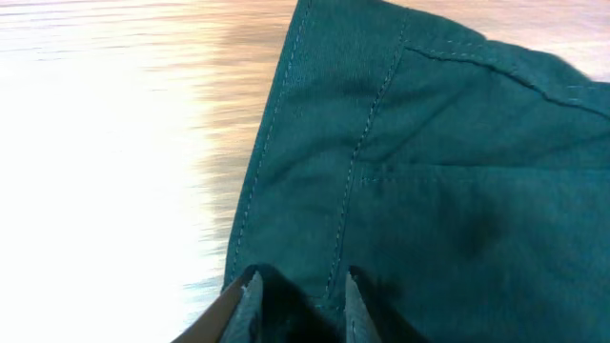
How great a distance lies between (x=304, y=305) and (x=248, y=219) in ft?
0.111

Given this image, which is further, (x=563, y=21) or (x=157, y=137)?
(x=563, y=21)

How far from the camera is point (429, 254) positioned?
0.369 ft

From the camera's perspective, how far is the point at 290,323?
100 millimetres

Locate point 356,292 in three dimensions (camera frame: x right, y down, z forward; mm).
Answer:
(13, 29, 76)

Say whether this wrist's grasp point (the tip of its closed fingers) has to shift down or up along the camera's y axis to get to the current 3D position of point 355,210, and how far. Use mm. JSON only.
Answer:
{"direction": "up", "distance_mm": 20}

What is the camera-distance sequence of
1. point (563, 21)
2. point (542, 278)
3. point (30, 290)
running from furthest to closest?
point (563, 21) > point (542, 278) > point (30, 290)

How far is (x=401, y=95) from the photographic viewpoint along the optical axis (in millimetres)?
123

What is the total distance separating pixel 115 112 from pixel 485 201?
0.474 feet

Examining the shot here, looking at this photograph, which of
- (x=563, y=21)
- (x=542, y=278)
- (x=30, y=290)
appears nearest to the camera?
(x=30, y=290)

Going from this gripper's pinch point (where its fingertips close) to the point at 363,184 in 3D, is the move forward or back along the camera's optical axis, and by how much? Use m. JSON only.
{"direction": "forward", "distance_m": 0.019}

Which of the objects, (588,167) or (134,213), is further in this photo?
(588,167)

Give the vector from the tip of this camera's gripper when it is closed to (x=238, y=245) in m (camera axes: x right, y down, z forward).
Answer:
(-0.021, -0.009, 0.009)

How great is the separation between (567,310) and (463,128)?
0.262ft

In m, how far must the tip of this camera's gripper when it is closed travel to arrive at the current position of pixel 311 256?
0.012

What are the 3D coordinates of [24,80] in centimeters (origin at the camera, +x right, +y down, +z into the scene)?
(-10.1, -3.3, 11.0)

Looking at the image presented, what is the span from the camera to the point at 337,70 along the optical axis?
0.397 ft

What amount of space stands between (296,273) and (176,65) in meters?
0.091

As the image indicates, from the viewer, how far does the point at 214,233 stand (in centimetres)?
10.6

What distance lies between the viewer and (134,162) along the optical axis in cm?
10.8

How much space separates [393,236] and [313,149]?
43 millimetres

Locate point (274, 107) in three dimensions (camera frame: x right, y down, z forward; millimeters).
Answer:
(-12, -24, 116)

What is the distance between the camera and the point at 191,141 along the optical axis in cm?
11.3

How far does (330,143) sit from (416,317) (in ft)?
0.225

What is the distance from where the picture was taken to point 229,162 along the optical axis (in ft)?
0.371

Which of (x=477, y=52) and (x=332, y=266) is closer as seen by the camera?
(x=332, y=266)

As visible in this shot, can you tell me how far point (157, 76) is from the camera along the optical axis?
0.386 ft
